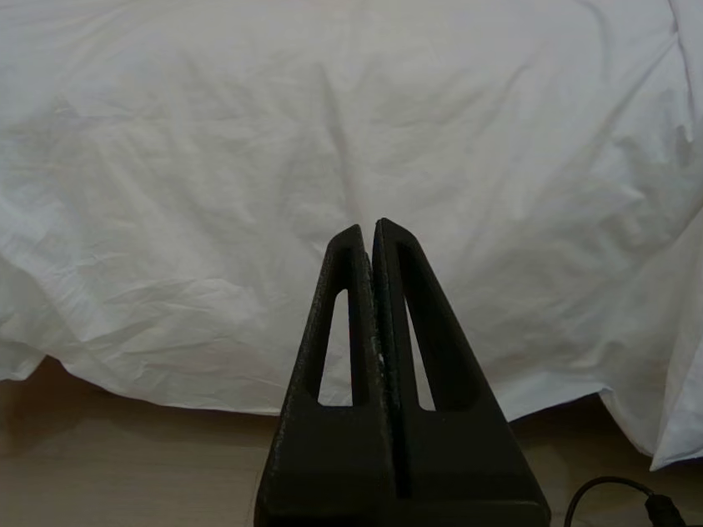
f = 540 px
**Question:** Camera-to-duvet seen at (203, 168) range?
**Answer:** Approx. 52.5 cm.

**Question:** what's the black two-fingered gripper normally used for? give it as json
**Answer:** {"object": "black two-fingered gripper", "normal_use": "grasping and holding things"}

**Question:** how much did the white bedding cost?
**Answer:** can't tell from the photo

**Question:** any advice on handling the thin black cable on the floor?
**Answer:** lift it gently by the plug or connector end rather than yanking on the cord.

